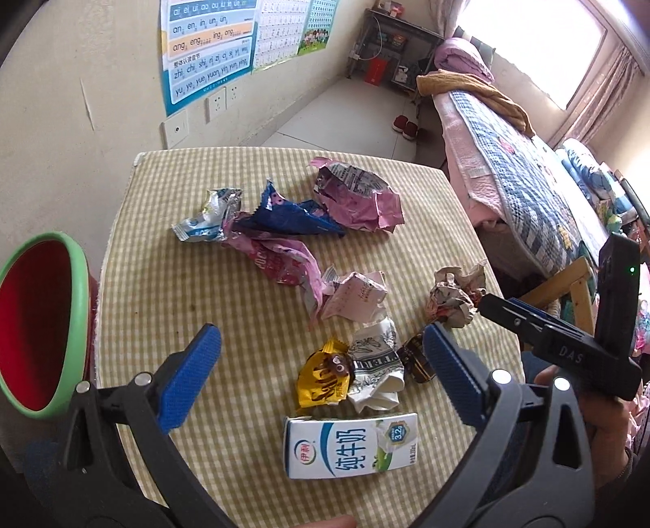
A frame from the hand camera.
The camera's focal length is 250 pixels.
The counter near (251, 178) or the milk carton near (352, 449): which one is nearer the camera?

the milk carton

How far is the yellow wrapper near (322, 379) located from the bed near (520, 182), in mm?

approx. 612 mm

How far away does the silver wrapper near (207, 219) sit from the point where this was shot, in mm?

approx. 234 mm

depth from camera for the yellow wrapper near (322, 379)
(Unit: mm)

approx. 196 mm

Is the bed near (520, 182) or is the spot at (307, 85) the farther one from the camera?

the spot at (307, 85)

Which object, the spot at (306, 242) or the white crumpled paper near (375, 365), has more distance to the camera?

the spot at (306, 242)

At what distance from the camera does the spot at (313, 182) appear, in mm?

approx. 341 mm

